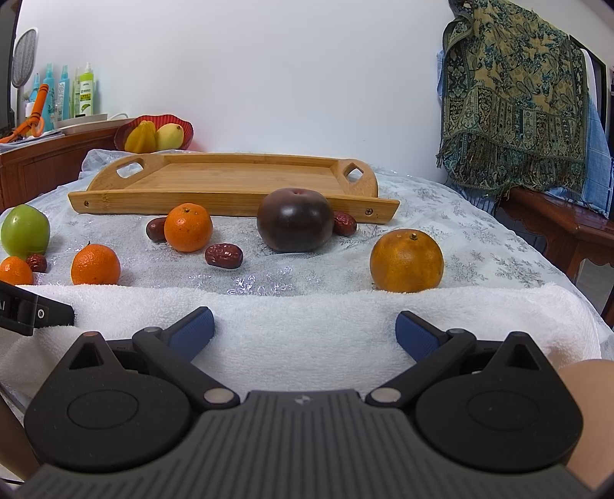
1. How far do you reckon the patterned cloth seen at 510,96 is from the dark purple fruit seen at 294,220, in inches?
31.4 inches
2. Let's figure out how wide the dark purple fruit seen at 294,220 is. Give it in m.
0.063 meters
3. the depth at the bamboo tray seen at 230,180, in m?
0.373 meters
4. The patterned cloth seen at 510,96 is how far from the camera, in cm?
57.0 centimeters
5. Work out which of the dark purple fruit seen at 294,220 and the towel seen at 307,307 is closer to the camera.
The towel
